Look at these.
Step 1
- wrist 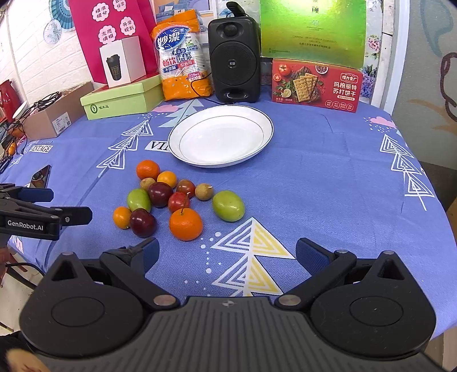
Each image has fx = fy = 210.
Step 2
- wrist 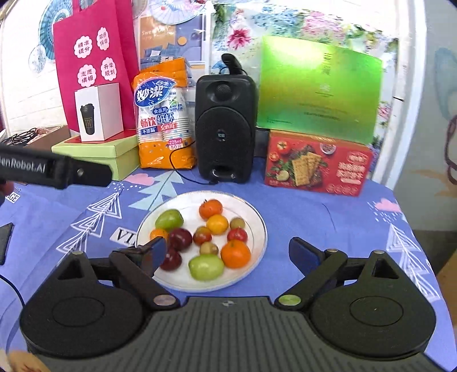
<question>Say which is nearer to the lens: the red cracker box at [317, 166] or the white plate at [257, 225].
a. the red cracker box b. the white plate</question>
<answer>b</answer>
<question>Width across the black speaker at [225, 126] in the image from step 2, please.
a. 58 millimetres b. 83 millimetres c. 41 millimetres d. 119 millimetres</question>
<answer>d</answer>
